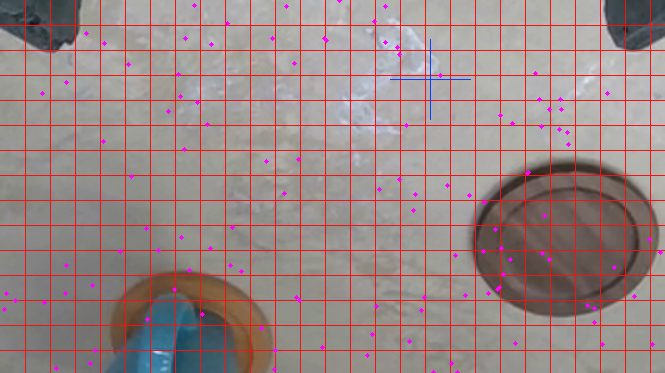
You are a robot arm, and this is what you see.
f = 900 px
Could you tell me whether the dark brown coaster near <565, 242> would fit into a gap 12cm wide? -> Yes
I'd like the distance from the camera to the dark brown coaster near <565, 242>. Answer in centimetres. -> 44.3cm
